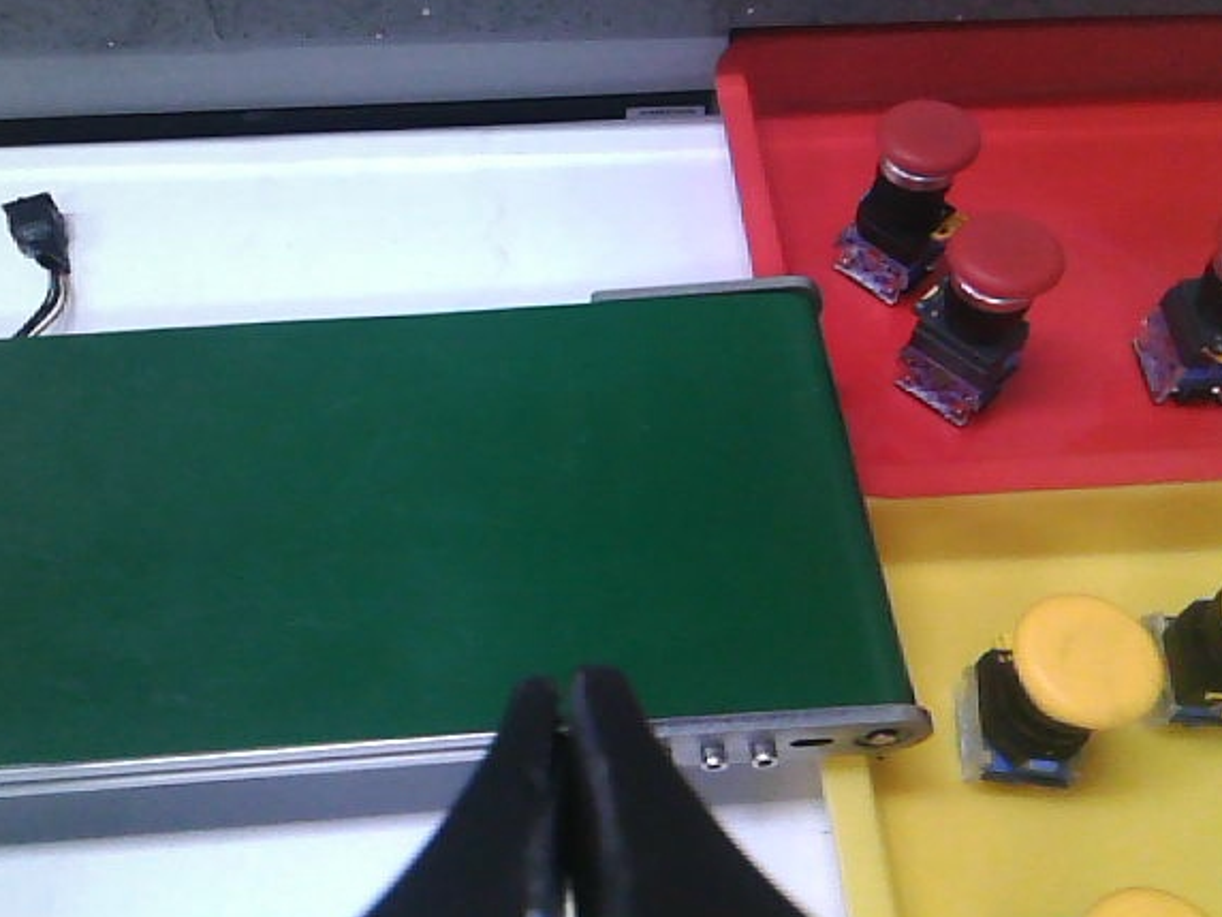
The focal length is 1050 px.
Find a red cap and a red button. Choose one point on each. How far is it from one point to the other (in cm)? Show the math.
Red cap: pixel (1007, 259), depth ~ 35.3 cm
Red button: pixel (932, 140), depth ~ 38.7 cm
Difference across the image ~ 5.2 cm
Depth difference = 38.7 - 35.3 = 3.4 cm
Total distance = sqrt(difference across the image**2 + depth difference**2) = sqrt(5.2**2 + 3.4**2) = 6.2 cm
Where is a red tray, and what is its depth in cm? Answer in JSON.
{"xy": [1116, 120], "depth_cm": 49.8}
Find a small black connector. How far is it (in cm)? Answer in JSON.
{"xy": [35, 216], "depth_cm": 46.5}
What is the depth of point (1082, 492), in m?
0.360
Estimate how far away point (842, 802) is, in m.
0.309
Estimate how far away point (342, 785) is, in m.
0.301
